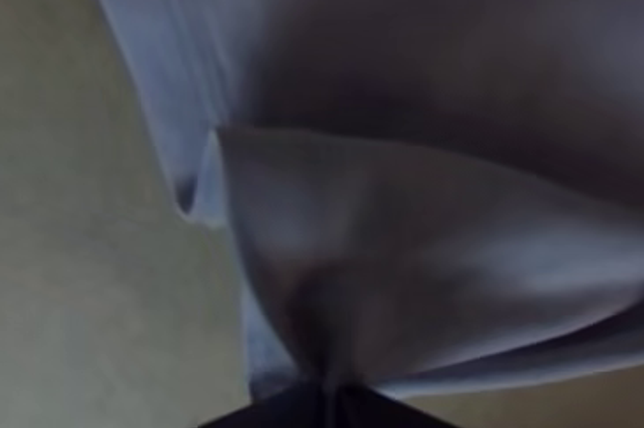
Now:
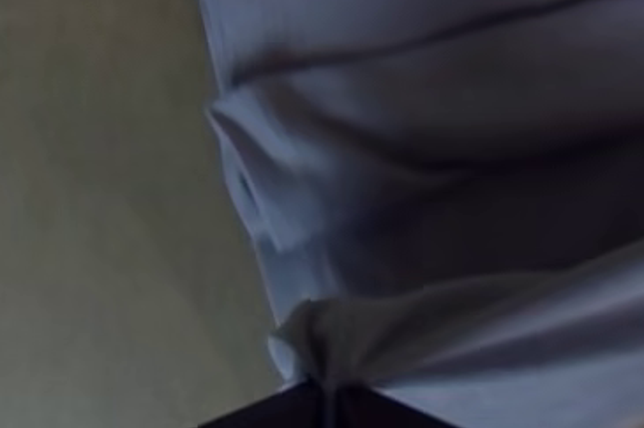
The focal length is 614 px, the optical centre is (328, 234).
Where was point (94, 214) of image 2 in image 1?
out of view
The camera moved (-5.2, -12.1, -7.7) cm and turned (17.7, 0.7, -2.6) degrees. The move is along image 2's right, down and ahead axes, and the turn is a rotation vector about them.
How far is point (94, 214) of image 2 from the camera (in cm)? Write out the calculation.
In image 1: out of view, so can't triangulate
Estimated depth ≈ 19.0 cm
